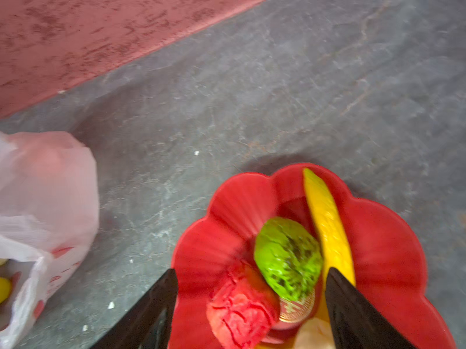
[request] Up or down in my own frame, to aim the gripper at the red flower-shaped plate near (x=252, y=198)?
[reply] down
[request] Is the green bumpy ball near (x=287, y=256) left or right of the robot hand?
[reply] right
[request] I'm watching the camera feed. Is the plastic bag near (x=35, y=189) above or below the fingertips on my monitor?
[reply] Above.
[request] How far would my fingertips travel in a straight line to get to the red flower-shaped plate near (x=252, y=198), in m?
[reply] 0.151
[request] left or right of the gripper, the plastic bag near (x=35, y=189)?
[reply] left
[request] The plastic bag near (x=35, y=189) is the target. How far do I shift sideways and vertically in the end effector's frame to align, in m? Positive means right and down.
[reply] -0.252, 0.038
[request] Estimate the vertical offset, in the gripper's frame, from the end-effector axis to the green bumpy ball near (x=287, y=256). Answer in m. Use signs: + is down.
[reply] 0.053
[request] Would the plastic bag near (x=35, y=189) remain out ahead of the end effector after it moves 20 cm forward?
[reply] No.
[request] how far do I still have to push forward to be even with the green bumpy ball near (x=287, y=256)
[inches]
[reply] 2.3
